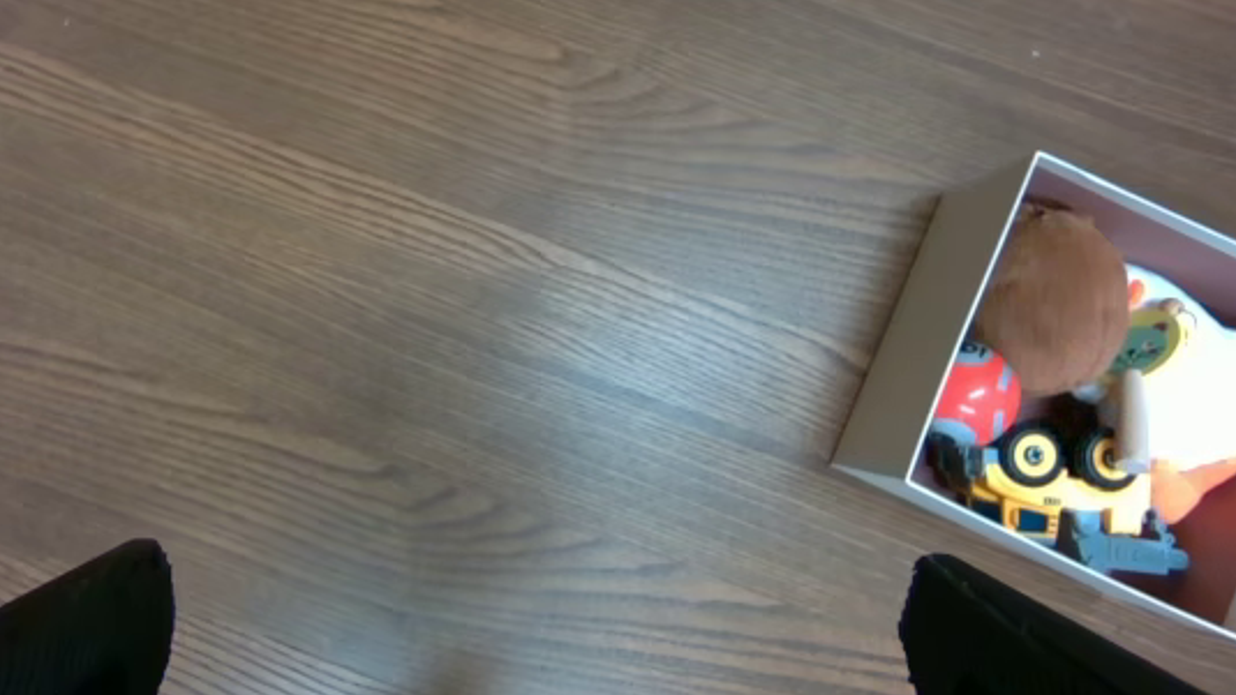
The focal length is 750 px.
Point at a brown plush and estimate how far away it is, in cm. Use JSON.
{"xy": [1052, 322], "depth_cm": 39.4}
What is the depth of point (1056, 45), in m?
0.496
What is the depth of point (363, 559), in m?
0.444
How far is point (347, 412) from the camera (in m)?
0.452
